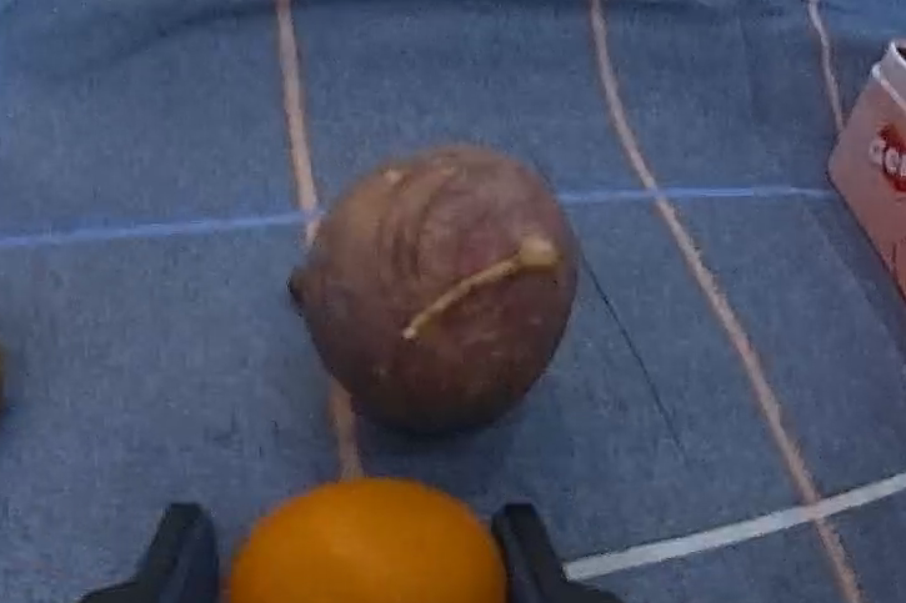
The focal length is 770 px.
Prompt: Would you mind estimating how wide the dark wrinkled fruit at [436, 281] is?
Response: roughly 4.7 cm

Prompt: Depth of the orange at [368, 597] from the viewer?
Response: roughly 9.0 cm

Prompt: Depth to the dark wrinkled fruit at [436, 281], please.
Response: roughly 10.9 cm

